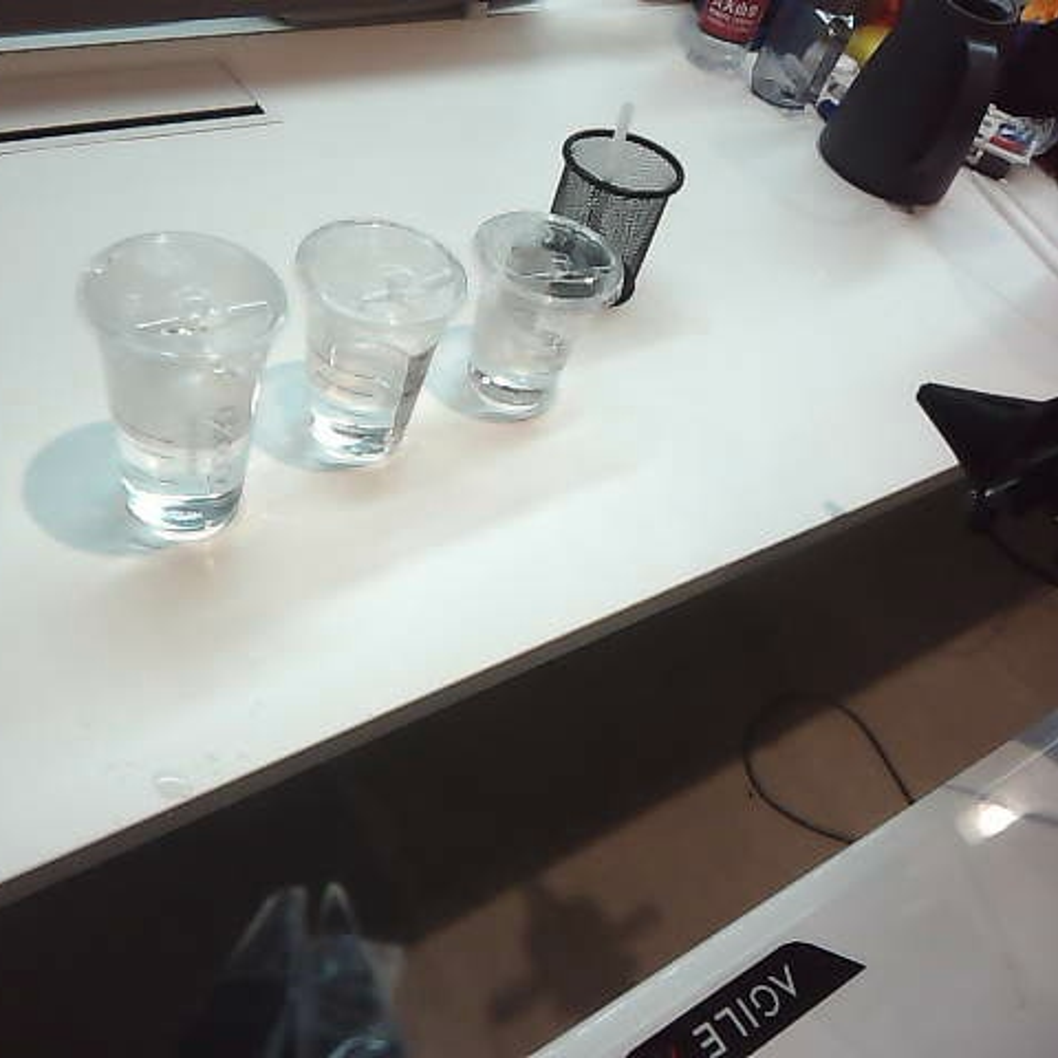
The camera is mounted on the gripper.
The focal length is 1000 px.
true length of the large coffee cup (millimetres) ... 158
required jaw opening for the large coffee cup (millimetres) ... 78
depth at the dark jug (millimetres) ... 944
